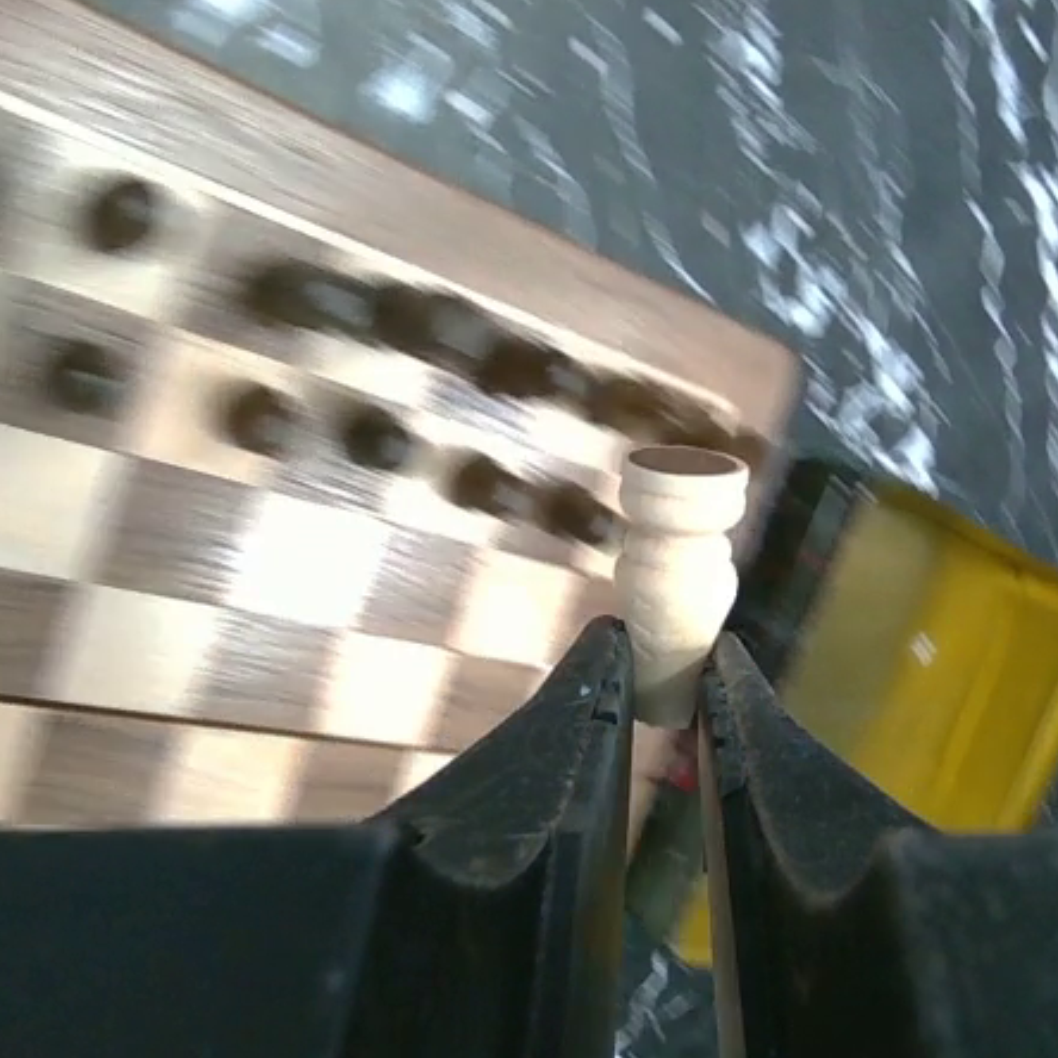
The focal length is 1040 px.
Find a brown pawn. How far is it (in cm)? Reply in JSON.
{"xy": [484, 487], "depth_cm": 27.3}
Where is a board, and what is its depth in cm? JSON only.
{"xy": [167, 425], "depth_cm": 22.8}
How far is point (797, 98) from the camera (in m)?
0.33
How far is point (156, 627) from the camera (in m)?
0.24
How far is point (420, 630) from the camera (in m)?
0.28
